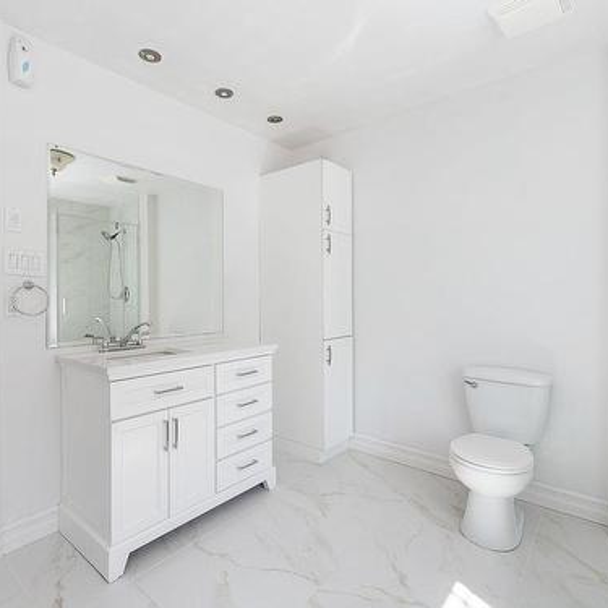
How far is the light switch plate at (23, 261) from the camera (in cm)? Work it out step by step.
Opposite edges: (5, 260), (46, 265)
Actual size ≈ 19.2 cm
Size in pixels = √((46 - 5)² + (265 - 260)²) = 41 px
Focal length ≈ 390 px
Distance = focal length · actual size / size in pixels = 390 · 19.2 / 41 = 182.6 cm
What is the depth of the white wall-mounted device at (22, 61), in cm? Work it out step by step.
Opposite edges: (20, 36), (20, 87)
Actual size ≈ 22.8 cm
Size in pixels = 87 - 36 = 51 px
Distance = focal length · actual size / size in pixels = 390 · 22.8 / 51 = 174.4 cm
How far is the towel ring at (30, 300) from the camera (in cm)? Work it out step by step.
Opposite edges: (9, 299), (48, 299)
Actual size ≈ 18.0 cm
Size in pixels = 48 - 9 = 39 px
Distance = focal length · actual size / size in pixels = 390 · 18.0 / 39 = 180.0 cm
